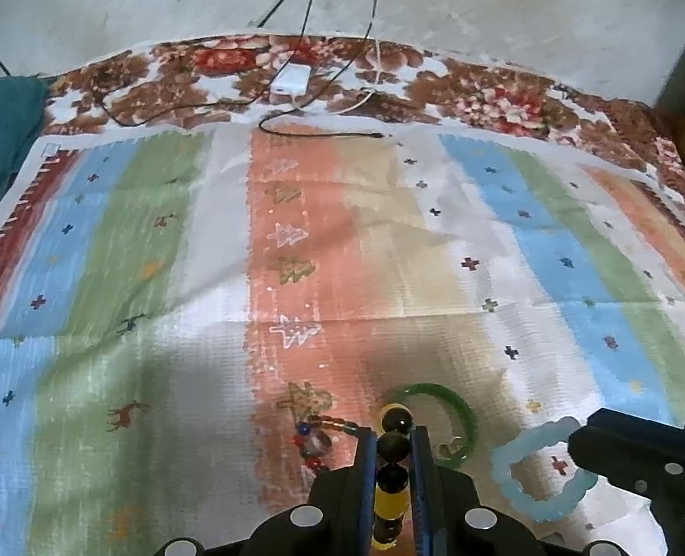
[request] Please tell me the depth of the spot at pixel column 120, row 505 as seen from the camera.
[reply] 8.2 inches
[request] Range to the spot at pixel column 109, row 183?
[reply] 18.7 inches
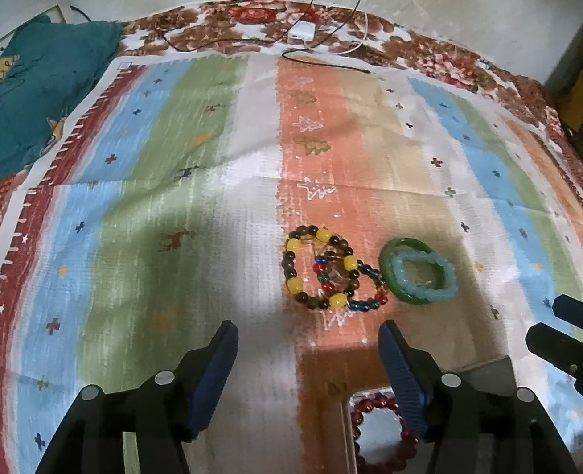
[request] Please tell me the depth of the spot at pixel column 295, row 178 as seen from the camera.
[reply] 12.0 inches
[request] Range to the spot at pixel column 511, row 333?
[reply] 8.6 inches
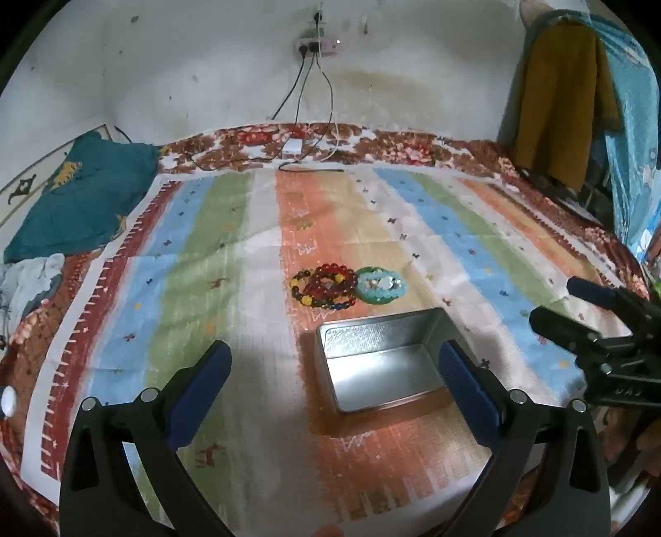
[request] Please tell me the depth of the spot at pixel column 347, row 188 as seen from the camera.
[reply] 25.1 inches
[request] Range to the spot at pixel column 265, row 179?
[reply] 25.2 inches
